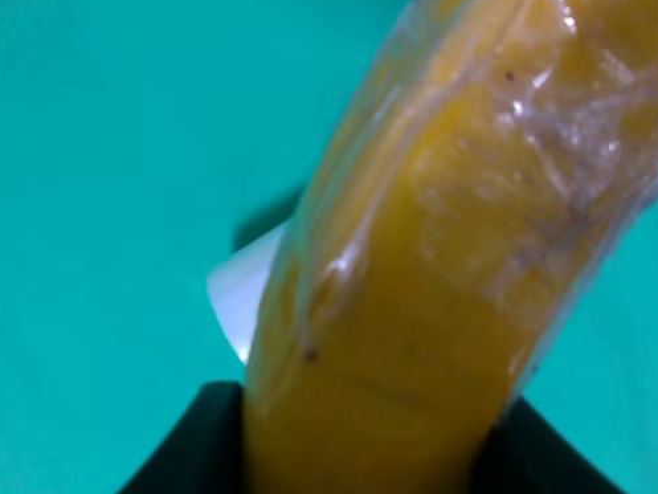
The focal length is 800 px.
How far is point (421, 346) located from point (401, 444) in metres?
0.01

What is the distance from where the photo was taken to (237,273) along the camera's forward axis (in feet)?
0.83

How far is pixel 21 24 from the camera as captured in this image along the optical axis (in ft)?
0.88

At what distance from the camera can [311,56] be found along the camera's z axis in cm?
26.8

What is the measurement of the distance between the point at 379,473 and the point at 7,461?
26.6 cm

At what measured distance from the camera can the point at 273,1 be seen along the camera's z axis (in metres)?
0.26

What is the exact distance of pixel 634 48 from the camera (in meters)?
0.09

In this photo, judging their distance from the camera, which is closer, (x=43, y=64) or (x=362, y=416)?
(x=362, y=416)

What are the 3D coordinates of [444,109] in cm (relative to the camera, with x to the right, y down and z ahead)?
(1.2, -1.5, 8.6)

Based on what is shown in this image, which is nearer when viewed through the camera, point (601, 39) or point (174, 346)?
point (601, 39)

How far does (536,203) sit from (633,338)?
9.05 inches

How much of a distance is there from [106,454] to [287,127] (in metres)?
0.15

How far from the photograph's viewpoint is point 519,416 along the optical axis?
3.98 inches

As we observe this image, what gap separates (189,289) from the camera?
11.61 inches

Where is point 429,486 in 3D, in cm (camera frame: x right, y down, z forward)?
(1.2, 2.9, 9.8)

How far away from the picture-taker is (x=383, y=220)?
0.09m

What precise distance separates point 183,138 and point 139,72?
2.6cm

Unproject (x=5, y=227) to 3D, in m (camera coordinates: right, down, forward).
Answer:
(-0.116, -0.007, 0.290)

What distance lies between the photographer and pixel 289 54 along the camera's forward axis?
268 millimetres

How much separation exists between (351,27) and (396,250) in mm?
192

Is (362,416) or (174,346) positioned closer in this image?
(362,416)
